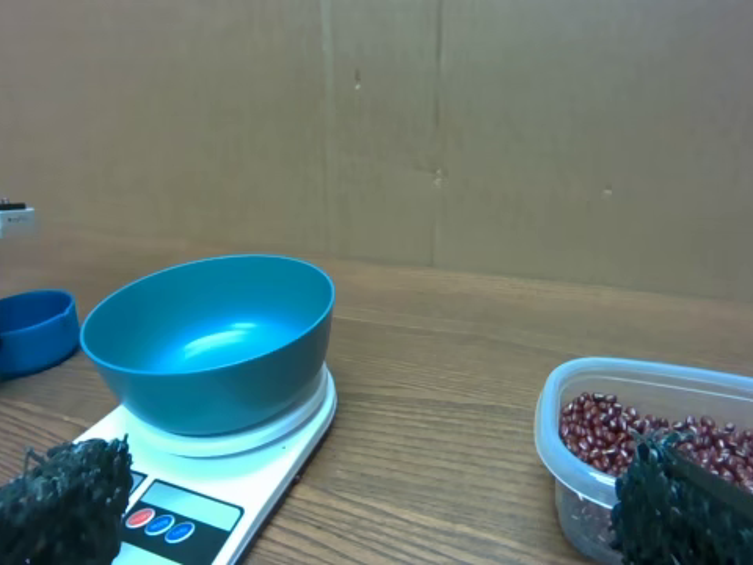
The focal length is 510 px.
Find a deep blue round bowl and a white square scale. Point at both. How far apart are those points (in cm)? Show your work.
Deep blue round bowl: pixel (206, 338), depth ≈ 42.0 cm
White square scale: pixel (209, 481), depth ≈ 31.1 cm
Offset in the image plane ≈ 8.5 cm
Depth offset = 42.0 - 31.1 = 10.9 cm
Distance = sqrt(offset in the image plane^2 + depth offset^2) = sqrt(8.5^2 + 10.9^2) = 13.8 cm
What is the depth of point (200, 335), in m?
0.419
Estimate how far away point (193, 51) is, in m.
0.667
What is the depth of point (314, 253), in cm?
71.5
